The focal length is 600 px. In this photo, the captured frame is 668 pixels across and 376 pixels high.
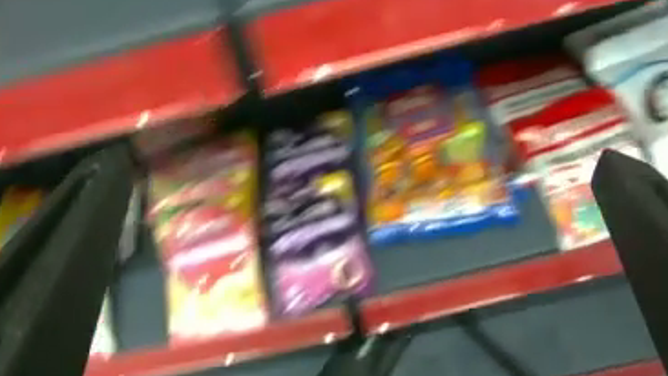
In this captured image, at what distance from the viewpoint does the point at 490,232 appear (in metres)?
0.662

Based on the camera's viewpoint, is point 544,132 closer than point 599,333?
Yes

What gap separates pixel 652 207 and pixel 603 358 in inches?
38.40

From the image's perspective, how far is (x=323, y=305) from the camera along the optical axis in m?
0.656

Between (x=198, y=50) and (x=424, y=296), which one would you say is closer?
(x=198, y=50)

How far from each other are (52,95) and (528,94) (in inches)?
22.22

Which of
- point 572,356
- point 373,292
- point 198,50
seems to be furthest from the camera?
point 572,356

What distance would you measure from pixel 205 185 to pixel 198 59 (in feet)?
1.397

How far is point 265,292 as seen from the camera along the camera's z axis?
67.5 cm

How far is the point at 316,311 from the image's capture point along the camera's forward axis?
2.158 ft

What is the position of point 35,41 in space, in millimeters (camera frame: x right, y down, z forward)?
(-175, -86, 343)

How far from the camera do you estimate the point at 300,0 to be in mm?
316

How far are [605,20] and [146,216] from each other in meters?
0.635

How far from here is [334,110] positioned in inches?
30.65

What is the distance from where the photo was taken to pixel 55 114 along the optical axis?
0.344 meters

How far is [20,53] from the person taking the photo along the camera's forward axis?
13.37 inches

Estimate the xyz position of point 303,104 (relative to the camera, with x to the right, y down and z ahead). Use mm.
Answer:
(-41, -109, 793)
